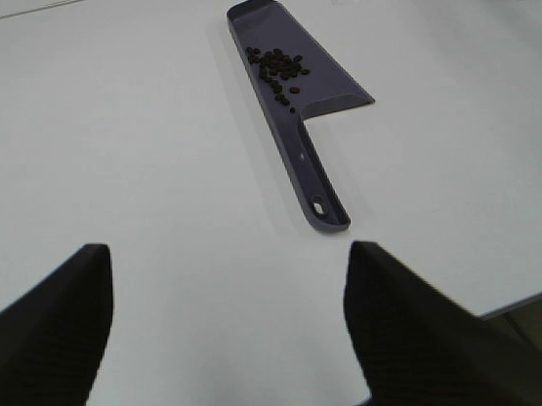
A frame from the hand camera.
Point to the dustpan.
x=294, y=136

